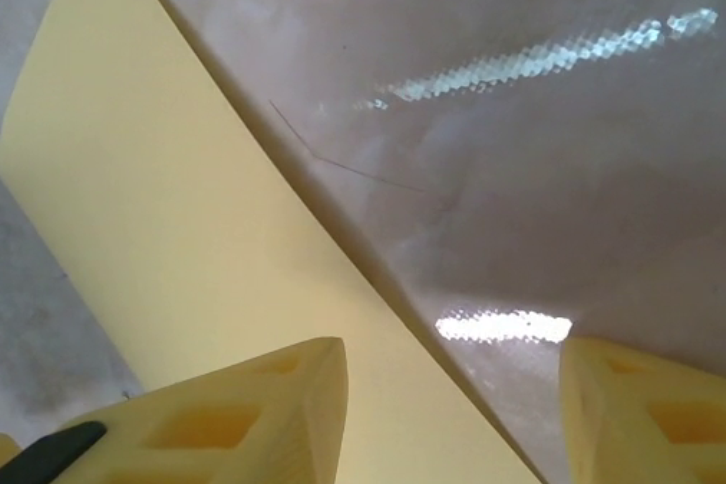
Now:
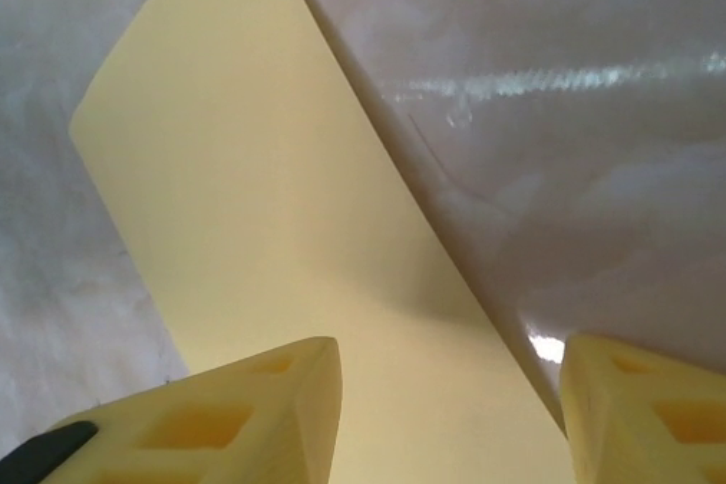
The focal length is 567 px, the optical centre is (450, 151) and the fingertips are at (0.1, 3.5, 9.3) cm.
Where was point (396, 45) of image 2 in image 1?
[247, 39]
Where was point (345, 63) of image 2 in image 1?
[210, 63]
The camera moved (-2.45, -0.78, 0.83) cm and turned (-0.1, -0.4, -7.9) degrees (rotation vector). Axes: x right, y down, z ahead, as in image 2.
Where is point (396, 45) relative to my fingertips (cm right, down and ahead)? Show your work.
Same point in image 1: (247, 39)
Lens distortion: small
Without the rotation = (247, 39) rotated by (0.1, 0.4, 7.9) degrees = (269, 12)
Disparity in x = 269 - 396 = -127 px
Pixels from centre = 269 - 450 = -181 px
Depth = (focal length · move right - pixels from centre · move ahead) / disparity = (567 · (-2.45) - (-181) · 0.83) / (-127) = (-1389.15 - (-150.23)) / (-127) = -1238.92 / (-127) = 9.8 cm
Right of the camera = (x - centre x) · depth / focal length = (396 - 450) · 9.8 / 567 = -0.9 cm
Down from the camera = (y - centre y) · depth / focal length = (45 - 151) · 9.8 / 567 = -1.8 cm
Offset = (right, down, depth) - fingertips = (-0.9, -1.8, 9.8) - (0.1, 3.5, 9.3) = (-1.0, -5.3, 0.5) cm
Would the fingertips close on that exact spot? no
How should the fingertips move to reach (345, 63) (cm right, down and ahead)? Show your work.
Same point in image 1: (210, 63)
Lens distortion: small
Without the rotation = (210, 63) rotated by (0.1, 0.4, 7.9) degrees = (229, 30)
Disparity in x = 229 - 345 = -116 px
Pixels from centre = 229 - 450 = -221 px
Depth = (focal length · move right - pixels from centre · move ahead) / disparity = (567 · (-2.45) - (-221) · 0.83) / (-116) = (-1389.15 - (-183.43)) / (-116) = -1205.72 / (-116) = 10.4 cm
Right of the camera = (x - centre x) · depth / focal length = (345 - 450) · 10.4 / 567 = -1.9 cm
Down from the camera = (y - centre y) · depth / focal length = (63 - 151) · 10.4 / 567 = -1.6 cm
Offset = (right, down, depth) - fingertips = (-1.9, -1.6, 10.4) - (0.1, 3.5, 9.3) = (-2.0, -5.1, 1.1) cm
Would the fingertips close on that exact spot? no
